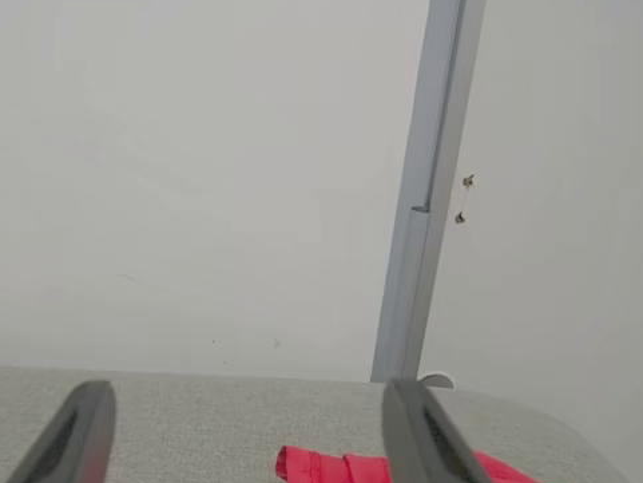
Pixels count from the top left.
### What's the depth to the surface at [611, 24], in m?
Depth: 0.645 meters.

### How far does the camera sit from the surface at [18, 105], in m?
0.548 meters from the camera.

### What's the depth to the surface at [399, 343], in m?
I'd say 0.701 meters.

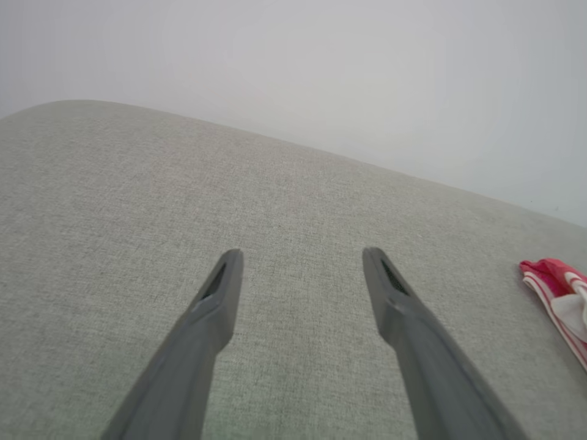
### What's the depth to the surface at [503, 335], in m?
Depth: 0.201 meters.

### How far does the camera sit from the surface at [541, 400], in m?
0.171 meters from the camera.

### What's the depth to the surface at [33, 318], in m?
I'd say 0.149 meters.

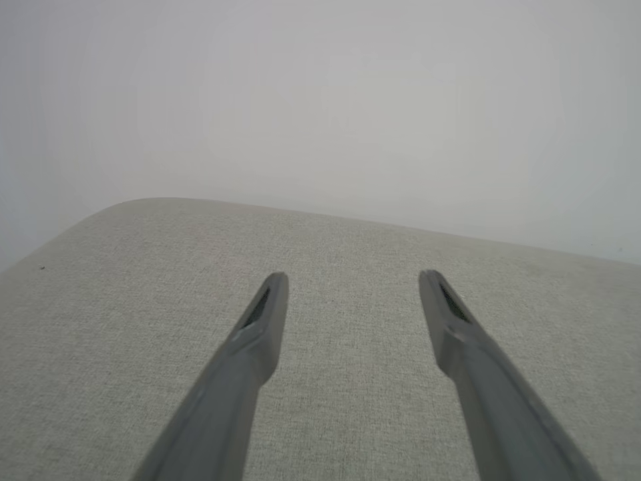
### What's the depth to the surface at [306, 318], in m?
Depth: 0.271 meters.

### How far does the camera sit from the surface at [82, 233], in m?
0.395 meters from the camera.

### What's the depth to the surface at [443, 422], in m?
I'd say 0.203 meters.

